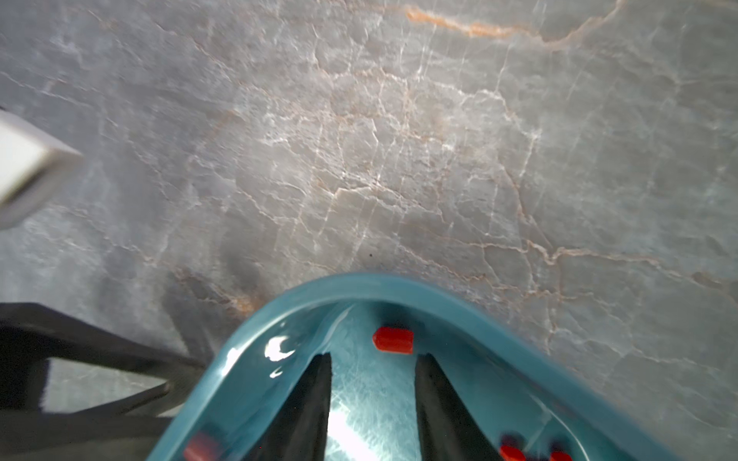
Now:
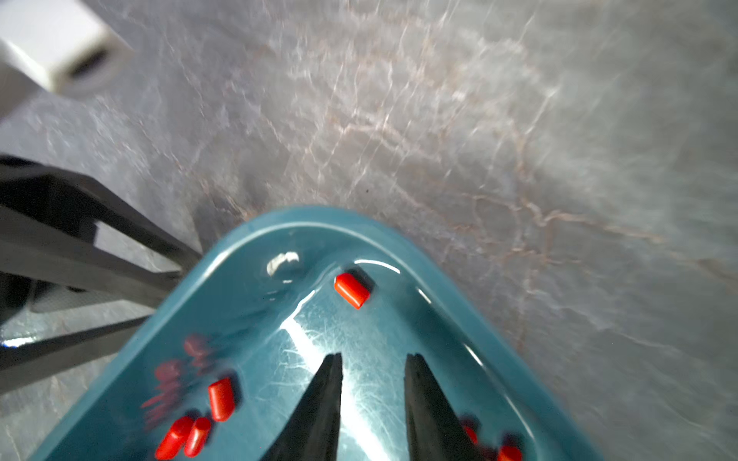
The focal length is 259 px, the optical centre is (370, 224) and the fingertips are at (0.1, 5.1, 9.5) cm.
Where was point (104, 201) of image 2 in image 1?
[57, 332]
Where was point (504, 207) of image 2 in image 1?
[512, 251]
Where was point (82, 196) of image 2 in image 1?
[28, 335]
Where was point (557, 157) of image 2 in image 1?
[552, 196]
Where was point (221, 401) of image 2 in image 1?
out of view
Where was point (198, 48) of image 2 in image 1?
[148, 121]
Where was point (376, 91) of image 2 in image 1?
[363, 150]
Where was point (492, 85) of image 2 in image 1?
[478, 133]
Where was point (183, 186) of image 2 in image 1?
[152, 279]
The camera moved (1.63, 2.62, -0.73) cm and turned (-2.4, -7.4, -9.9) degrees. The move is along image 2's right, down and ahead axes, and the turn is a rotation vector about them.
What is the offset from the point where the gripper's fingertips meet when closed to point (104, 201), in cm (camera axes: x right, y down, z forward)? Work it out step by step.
Same point in image 1: (57, 332)
Lens distortion: small, but non-square pixels can throw off triangulation
Estimated depth ≈ 13.1 cm
Right of the camera = (x - centre x) · depth / focal length = (104 - 370) · 13.1 / 259 = -13.5 cm
Down from the camera = (y - centre y) · depth / focal length = (201 - 224) · 13.1 / 259 = -1.2 cm
From the fingertips = (right, down, depth) - fingertips = (-13.5, -1.2, 13.1) - (0.1, 5.1, 9.5) = (-13.6, -6.3, 3.6) cm
Between the fingers? no
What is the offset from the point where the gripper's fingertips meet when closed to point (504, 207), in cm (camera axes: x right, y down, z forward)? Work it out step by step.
Same point in image 1: (512, 251)
Lens distortion: small
Without the rotation = (512, 251) rotated by (2.4, 7.4, 9.9) degrees = (551, 271)
Shift in y = 271 - 207 = 64 px
Pixels from centre = 271 - 224 = 47 px
Depth = (focal length · move down - pixels from centre · move ahead) / shift = (259 · 2.62 - 47 · (-0.73)) / 64 = (678.58 - (-34.31)) / 64 = 712.89 / 64 = 11.1 cm
Right of the camera = (x - centre x) · depth / focal length = (504 - 370) · 11.1 / 259 = 5.7 cm
Down from the camera = (y - centre y) · depth / focal length = (207 - 224) · 11.1 / 259 = -0.7 cm
From the fingertips = (right, down, depth) - fingertips = (5.7, -0.7, 11.1) - (0.1, 5.1, 9.5) = (5.6, -5.8, 1.6) cm
Between the fingers? no
